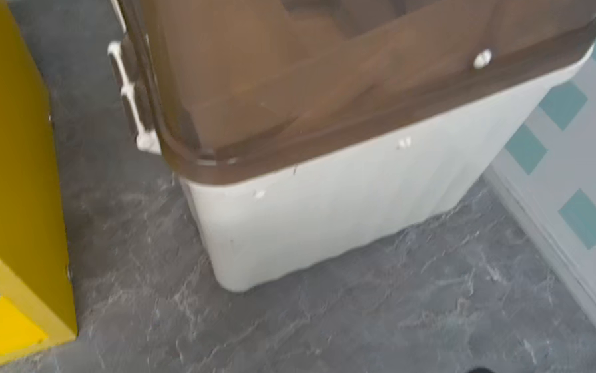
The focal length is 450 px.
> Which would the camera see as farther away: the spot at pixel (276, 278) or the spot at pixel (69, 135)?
spot at pixel (69, 135)
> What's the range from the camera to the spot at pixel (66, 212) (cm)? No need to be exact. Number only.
29
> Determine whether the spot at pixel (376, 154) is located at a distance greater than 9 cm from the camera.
Yes
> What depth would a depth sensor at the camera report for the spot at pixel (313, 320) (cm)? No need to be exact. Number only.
27
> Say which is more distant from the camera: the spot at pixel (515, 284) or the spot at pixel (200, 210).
spot at pixel (515, 284)
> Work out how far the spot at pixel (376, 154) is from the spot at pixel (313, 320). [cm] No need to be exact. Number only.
12
